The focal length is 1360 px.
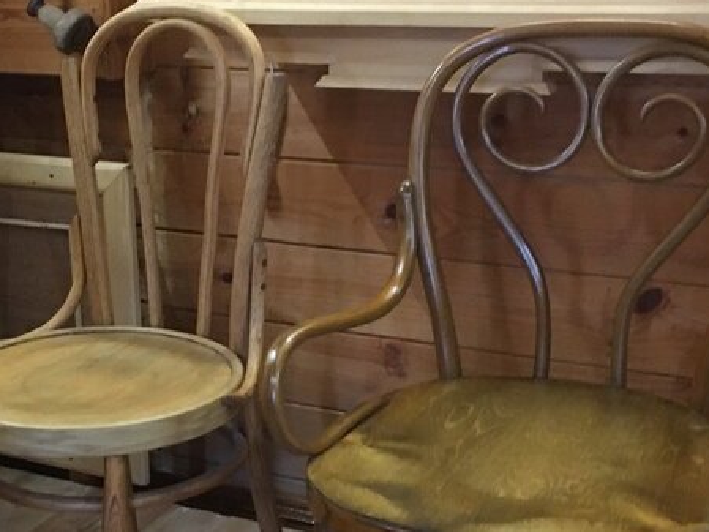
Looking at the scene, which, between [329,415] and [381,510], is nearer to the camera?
[381,510]

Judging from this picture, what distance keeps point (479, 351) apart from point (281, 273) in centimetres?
34

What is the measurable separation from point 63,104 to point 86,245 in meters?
0.26

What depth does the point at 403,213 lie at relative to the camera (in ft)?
5.55

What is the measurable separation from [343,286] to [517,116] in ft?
1.29

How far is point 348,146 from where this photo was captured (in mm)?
2091

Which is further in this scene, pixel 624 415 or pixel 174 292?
pixel 174 292

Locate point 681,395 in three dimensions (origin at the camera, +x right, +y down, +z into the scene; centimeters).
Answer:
(46, 18, 197)

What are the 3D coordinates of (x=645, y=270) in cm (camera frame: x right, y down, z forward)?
(36, 1, 171)

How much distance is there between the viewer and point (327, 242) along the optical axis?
2145 millimetres

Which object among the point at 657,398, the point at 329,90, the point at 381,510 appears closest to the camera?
the point at 381,510

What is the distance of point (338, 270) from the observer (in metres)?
2.15

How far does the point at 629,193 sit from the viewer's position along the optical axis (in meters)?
1.94

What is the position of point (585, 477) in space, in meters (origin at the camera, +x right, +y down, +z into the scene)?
(0.24, 0.22, 1.46)

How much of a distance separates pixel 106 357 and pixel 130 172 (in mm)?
441

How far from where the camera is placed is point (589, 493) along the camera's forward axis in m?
1.43

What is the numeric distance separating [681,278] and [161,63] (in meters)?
0.88

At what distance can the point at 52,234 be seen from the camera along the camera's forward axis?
233cm

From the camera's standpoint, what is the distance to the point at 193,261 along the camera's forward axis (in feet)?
7.48

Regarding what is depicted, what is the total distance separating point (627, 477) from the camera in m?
1.47

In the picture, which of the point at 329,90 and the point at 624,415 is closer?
the point at 624,415

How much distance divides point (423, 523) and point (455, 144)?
58 centimetres

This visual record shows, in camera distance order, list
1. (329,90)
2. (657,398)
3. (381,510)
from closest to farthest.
(381,510), (657,398), (329,90)
